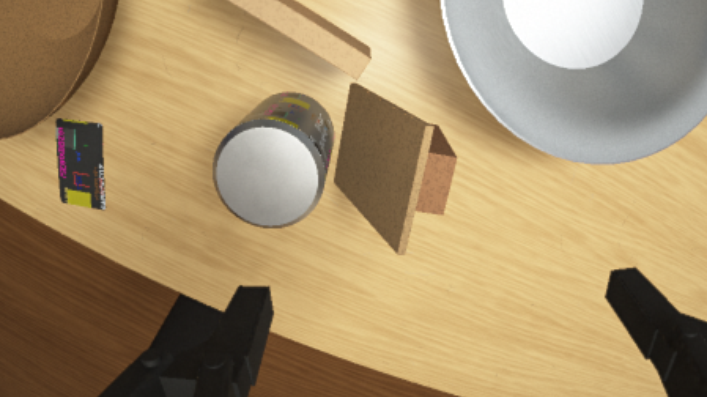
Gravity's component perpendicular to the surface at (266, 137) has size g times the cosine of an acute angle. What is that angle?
About 0°.
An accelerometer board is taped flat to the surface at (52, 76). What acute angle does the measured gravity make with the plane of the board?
About 38°.
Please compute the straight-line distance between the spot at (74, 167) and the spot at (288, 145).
About 26.1 cm.
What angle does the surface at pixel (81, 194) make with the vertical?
About 90°.
